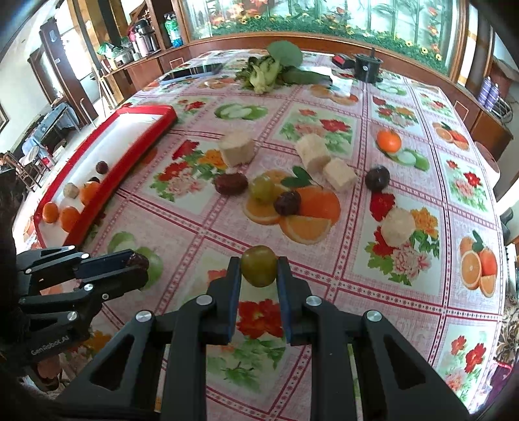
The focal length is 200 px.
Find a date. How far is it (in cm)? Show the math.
Position in the image: (231, 184)
Endpoints: (214, 185), (248, 183)
Size in the image = √((248 − 214)² + (185 − 183)²) = 34 px
Physical size ≈ 3.2 cm
Distance = focal length × physical size / size in the image = 200 × 3.2 / 34 = 18.8 cm
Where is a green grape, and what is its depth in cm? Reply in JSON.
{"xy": [259, 266], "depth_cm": 10.9}
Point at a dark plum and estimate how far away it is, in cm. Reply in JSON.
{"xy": [377, 177], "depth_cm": 16.5}
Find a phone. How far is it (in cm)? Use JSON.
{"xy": [191, 73], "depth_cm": 39.4}
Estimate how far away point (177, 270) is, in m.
0.159
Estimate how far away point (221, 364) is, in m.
0.116
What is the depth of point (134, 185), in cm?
22.0
